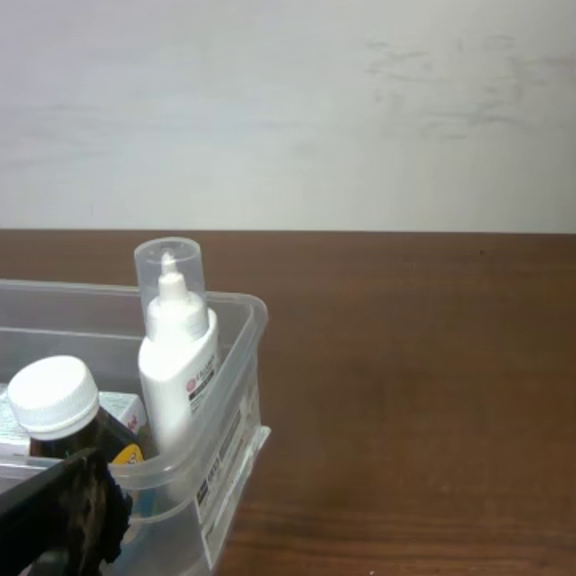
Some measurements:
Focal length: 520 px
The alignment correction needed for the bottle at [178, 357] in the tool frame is 9 cm to the left and 6 cm down.
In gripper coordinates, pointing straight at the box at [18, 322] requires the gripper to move down.
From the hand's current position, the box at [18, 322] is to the left.
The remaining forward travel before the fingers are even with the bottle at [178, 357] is 14 cm.
